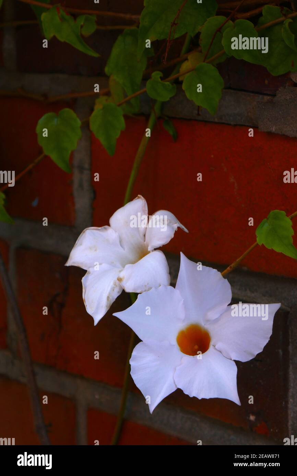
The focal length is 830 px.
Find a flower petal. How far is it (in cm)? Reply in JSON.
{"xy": [155, 370], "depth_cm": 49.2}
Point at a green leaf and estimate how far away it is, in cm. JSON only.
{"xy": [127, 63], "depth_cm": 55.4}
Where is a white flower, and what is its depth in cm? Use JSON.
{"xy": [192, 337], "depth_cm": 50.9}
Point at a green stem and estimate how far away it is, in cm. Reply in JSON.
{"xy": [134, 296], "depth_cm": 57.6}
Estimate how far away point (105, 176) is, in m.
0.621
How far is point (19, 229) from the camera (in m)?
0.680
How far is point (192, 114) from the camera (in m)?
0.569
